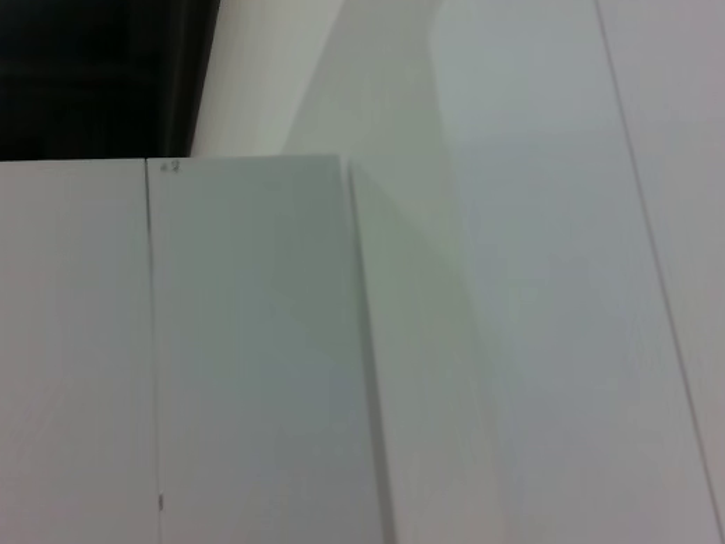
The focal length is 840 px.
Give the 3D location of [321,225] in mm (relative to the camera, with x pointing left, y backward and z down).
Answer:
(75, -1531, -85)

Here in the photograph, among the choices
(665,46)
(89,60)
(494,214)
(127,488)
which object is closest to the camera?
(665,46)

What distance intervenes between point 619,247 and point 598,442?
0.190 m

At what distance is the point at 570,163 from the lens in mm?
808

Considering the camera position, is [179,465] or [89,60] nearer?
[179,465]

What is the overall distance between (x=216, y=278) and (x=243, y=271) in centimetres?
4.8

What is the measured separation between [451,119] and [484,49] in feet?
0.409

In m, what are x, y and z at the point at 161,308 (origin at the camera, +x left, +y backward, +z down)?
(0.347, -1.456, 0.064)

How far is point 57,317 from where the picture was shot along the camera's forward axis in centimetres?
143.4

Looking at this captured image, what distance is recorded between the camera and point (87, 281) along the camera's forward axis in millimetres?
1456

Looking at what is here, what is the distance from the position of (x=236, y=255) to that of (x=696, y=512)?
0.980m

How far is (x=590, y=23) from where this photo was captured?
2.481 ft

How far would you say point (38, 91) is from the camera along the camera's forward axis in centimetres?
451.8

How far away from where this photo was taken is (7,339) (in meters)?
1.416

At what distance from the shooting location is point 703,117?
0.634 meters

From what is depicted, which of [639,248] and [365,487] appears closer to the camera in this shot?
[639,248]

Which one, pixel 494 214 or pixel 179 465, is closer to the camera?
pixel 494 214

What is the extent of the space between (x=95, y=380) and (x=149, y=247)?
0.245 meters

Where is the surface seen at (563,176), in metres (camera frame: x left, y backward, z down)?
(-0.196, -0.823, -0.093)

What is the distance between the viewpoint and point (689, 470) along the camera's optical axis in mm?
682

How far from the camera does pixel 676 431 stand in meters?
0.694

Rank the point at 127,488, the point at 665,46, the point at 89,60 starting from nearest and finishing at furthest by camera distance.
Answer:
the point at 665,46 → the point at 127,488 → the point at 89,60

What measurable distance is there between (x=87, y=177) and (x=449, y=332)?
765mm
